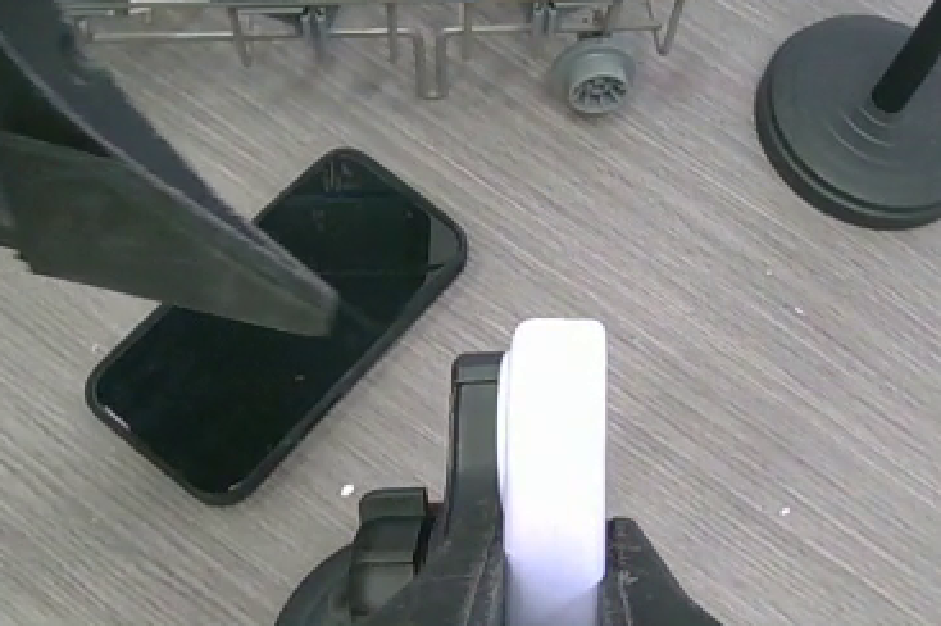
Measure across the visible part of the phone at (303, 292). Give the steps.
Physical span ≈ 14.9 cm
Opposite edges: (146, 459), (406, 185)
Span in the image = √((406 - 146)² + (459 - 185)²) = 378 px
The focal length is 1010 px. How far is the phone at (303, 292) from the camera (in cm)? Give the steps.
Distance = focal length · physical span / span in the image = 1010 · 14.9 / 378 = 39.8 cm
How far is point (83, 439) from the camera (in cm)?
37.3
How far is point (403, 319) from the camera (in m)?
0.397
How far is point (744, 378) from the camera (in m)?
0.420
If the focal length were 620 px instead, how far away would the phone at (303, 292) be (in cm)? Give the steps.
Distance = focal length · physical span / span in the image = 620 · 14.9 / 378 = 24.4 cm
